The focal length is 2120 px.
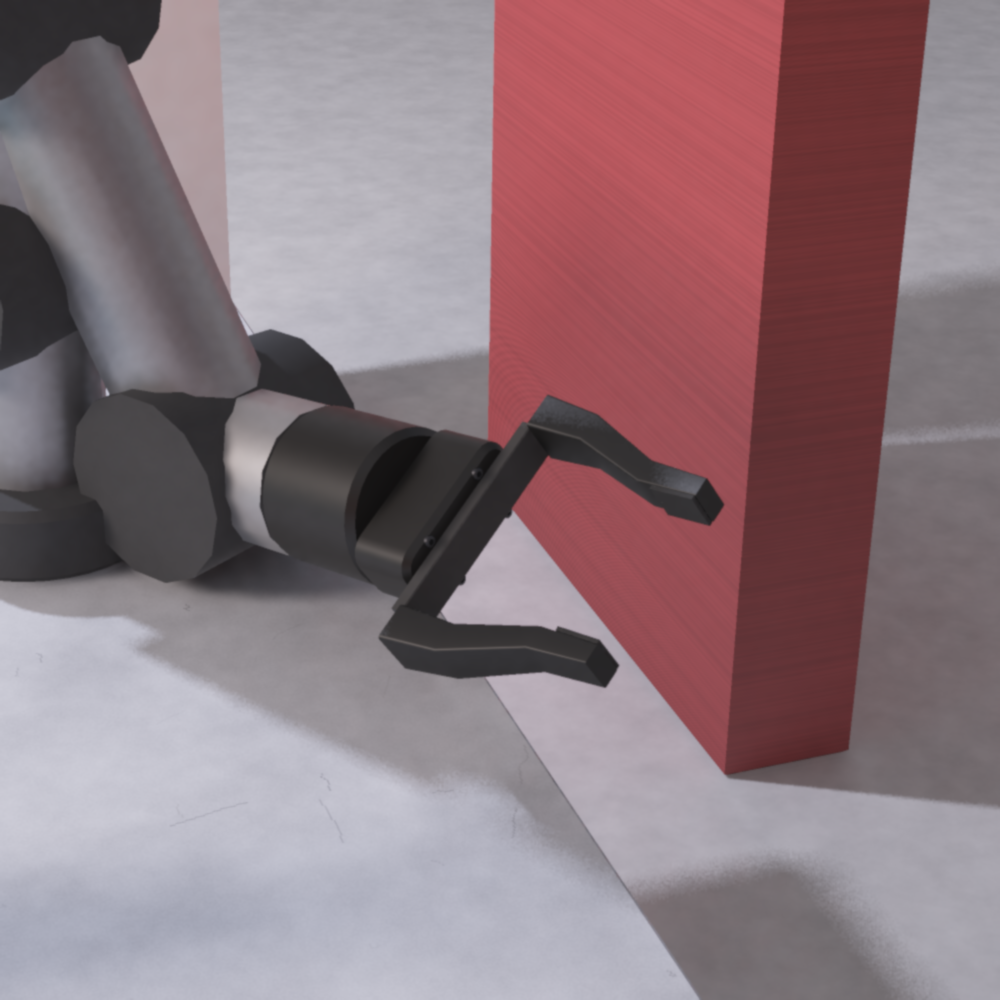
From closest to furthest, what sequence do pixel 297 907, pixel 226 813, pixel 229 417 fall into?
pixel 297 907
pixel 226 813
pixel 229 417

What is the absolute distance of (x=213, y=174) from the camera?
2.385 meters

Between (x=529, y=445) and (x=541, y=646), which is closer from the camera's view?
(x=541, y=646)

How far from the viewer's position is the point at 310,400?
0.928 meters

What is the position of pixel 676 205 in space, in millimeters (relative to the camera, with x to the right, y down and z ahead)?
(161, -268, 1930)

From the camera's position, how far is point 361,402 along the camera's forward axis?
2771 mm

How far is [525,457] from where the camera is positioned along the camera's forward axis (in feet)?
2.750

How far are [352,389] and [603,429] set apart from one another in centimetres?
201.2

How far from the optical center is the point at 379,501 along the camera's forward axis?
84.0cm

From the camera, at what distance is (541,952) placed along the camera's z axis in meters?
0.713

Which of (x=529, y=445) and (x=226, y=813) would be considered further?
(x=529, y=445)

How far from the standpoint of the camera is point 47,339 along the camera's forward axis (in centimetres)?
90.1

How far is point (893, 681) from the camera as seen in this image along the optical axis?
7.131ft

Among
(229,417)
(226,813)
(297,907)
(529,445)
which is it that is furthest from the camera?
(229,417)

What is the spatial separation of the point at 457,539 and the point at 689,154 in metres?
1.131

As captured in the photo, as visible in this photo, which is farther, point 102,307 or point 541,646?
point 102,307

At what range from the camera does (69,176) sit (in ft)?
2.821

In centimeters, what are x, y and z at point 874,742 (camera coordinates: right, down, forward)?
(36.6, 23.7, 207.2)

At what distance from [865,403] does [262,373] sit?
1.047m

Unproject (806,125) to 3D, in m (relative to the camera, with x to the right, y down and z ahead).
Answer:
(0.251, -0.307, 1.734)

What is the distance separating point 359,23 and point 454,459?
12.581 feet

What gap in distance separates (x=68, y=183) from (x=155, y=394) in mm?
95

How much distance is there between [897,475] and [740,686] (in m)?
0.717
